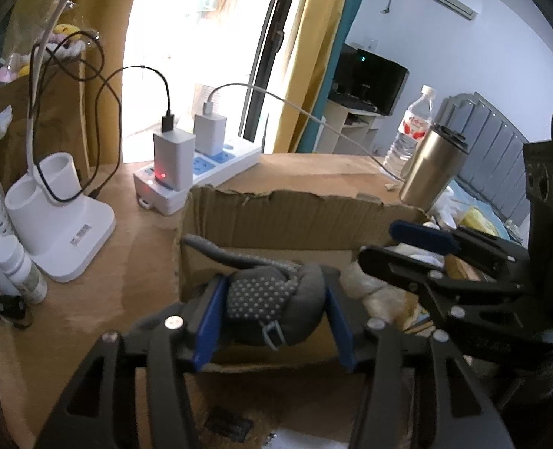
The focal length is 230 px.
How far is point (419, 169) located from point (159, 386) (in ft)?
1.401

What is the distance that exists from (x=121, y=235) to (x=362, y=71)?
1.895m

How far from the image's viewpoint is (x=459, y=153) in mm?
267

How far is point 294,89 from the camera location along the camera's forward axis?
0.785m

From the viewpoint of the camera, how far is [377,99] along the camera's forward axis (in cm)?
144.6

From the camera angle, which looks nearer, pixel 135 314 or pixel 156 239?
pixel 135 314

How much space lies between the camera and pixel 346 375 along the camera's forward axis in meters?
0.149

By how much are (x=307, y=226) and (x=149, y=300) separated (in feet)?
0.506

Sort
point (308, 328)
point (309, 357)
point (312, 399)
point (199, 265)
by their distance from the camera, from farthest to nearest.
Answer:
point (199, 265) > point (309, 357) > point (312, 399) > point (308, 328)

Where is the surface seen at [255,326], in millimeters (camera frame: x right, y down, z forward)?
(-9, 45, 93)

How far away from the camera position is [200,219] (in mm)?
178

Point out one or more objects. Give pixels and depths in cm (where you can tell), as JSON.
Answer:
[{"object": "water bottle", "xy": [411, 132]}, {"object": "grey dotted glove", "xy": [267, 303], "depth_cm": 9.5}, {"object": "open cardboard box", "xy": [293, 206], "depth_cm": 19.2}]

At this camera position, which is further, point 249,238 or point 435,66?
point 435,66

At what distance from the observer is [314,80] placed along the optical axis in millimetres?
823

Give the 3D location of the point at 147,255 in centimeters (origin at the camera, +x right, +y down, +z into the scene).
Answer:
(-12.0, 2.9, 18.6)

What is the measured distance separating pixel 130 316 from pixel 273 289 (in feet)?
0.420

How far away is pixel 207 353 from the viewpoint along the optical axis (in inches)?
2.91

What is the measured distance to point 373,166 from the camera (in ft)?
1.559
